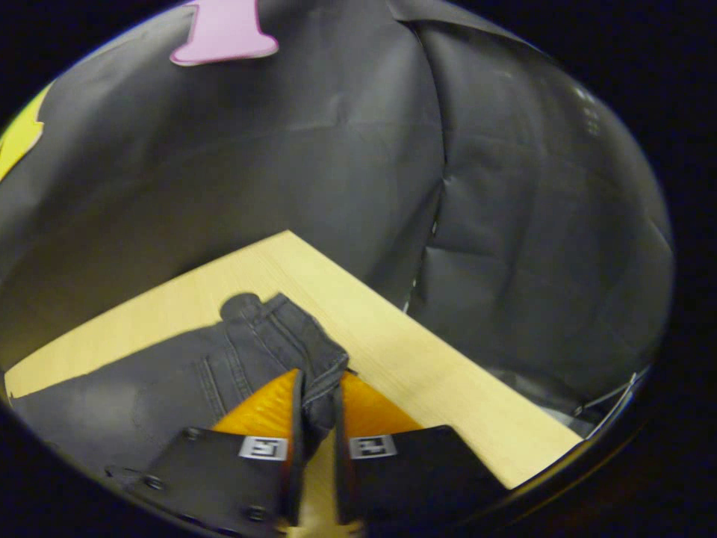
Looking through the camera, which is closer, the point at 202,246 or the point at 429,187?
the point at 202,246

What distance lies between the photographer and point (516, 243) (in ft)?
1.399

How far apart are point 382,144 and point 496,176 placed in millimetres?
240

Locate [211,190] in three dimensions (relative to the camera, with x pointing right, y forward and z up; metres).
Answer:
(-0.182, 0.250, 0.117)

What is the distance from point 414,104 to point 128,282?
604mm

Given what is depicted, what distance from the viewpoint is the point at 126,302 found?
0.232 m

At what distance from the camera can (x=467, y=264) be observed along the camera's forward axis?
1.763 feet

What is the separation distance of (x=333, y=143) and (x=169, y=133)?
23.4 centimetres

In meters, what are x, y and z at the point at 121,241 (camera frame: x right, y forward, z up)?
(-0.300, 0.193, 0.045)

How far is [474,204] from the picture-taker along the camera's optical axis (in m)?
0.458

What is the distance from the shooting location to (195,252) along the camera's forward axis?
0.931 feet

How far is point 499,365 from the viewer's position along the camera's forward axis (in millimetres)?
585

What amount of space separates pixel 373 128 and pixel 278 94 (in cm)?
17.6

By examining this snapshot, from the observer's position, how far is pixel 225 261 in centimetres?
31.0

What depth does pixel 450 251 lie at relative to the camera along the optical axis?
55.1 centimetres

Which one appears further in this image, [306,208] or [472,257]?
[472,257]

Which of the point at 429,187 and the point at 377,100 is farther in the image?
the point at 429,187
